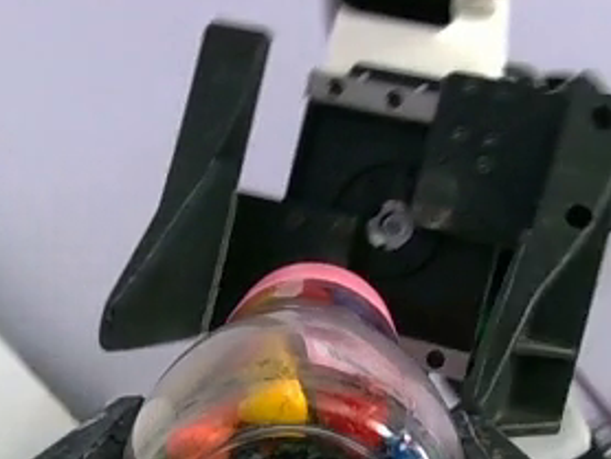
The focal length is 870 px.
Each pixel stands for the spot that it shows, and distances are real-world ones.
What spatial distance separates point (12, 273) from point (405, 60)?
630 millimetres

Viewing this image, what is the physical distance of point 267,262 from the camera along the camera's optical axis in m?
0.284

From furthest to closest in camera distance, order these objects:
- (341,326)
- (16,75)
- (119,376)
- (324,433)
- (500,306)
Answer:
1. (119,376)
2. (16,75)
3. (500,306)
4. (341,326)
5. (324,433)

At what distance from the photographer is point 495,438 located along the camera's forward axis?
0.401ft

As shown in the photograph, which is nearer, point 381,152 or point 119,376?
point 381,152

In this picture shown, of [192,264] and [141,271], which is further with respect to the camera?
[192,264]

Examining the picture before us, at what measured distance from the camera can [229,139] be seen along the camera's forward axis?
0.266 meters

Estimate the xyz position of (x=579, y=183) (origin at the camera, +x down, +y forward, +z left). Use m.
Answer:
(-0.013, 0.243, -0.077)

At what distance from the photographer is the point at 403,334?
28.5 centimetres

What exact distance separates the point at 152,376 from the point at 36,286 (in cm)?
14.1

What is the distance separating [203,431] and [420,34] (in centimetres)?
21.6

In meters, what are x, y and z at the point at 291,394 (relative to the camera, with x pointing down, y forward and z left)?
(0.020, 0.101, 0.002)

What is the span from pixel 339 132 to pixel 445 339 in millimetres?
78

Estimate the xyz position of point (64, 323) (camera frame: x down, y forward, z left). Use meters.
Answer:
(0.093, 0.842, 0.234)

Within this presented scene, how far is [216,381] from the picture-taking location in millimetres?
108

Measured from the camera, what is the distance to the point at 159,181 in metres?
0.791

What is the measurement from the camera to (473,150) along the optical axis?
0.271 m

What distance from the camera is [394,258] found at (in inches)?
11.24

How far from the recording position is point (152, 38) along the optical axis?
29.76 inches

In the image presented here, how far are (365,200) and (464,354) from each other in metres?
0.060

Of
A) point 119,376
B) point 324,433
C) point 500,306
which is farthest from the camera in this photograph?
point 119,376

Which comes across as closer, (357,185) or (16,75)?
(357,185)

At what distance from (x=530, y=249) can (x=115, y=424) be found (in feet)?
0.447
